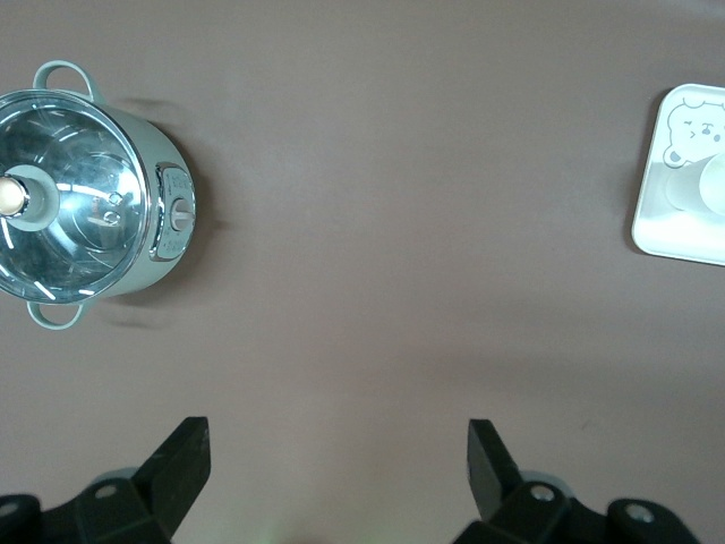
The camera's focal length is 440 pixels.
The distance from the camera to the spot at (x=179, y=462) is 12.9 cm.
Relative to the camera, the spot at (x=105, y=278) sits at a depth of 50.9 cm.
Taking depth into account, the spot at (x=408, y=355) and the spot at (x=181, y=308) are 33.7 cm apart.
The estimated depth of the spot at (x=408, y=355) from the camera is 62.9 cm.
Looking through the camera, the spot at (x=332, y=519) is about 66.5 cm away.
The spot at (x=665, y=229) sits 58.2 cm from the camera.
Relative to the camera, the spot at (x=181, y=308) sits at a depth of 64.0 cm.
